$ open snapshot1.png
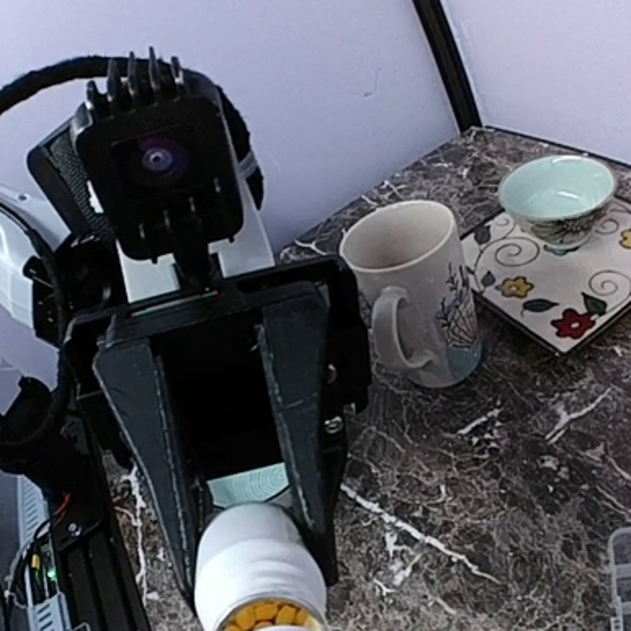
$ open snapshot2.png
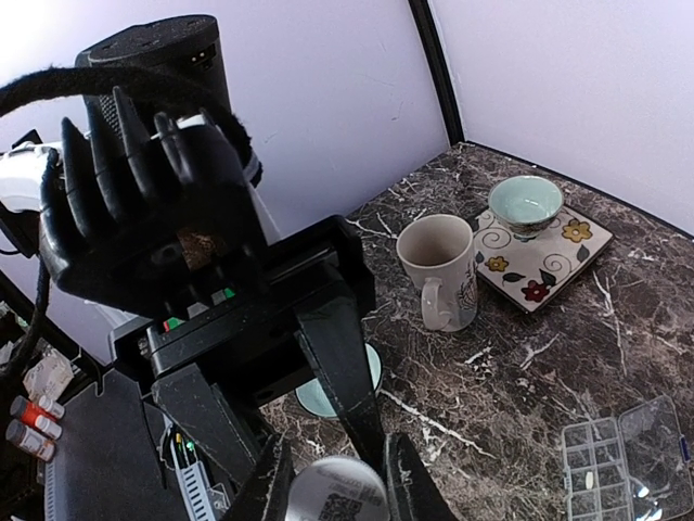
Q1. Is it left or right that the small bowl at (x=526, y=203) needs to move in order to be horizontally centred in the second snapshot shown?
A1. left

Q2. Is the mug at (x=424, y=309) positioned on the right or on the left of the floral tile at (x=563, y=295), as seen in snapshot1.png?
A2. left

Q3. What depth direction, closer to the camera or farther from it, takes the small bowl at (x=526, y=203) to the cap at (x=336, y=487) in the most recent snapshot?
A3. closer

